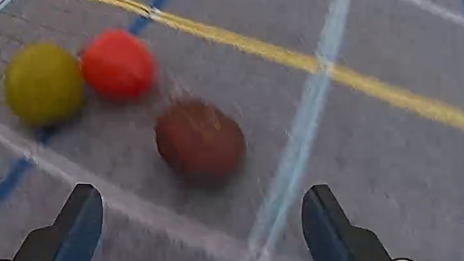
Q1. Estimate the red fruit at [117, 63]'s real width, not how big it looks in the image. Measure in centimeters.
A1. 3.4

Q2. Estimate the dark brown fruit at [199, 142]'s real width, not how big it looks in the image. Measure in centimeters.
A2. 3.5

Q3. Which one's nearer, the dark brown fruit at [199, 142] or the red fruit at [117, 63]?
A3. dark brown fruit

